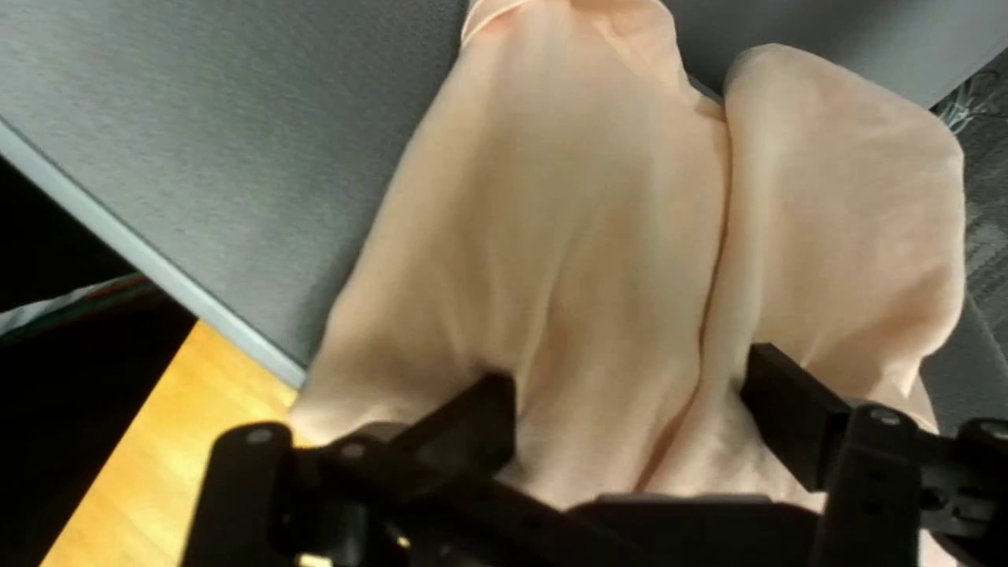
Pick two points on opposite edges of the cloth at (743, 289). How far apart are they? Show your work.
Real size ~ 14.8 cm
Opposite edges: (387, 194), (940, 343)
Size in pixels = sqrt((940 - 387)**2 + (343 - 194)**2) = 573 px
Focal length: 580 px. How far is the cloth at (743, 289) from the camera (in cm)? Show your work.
Distance from the camera = focal length * real size / size in pixels = 580 * 14.8 / 573 = 15.0 cm
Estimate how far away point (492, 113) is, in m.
0.151
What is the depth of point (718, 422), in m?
0.146
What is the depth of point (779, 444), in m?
0.134
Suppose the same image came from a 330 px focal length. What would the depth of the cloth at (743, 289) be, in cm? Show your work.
Distance from the camera = focal length * real size / size in pixels = 330 * 14.8 / 573 = 8.5 cm
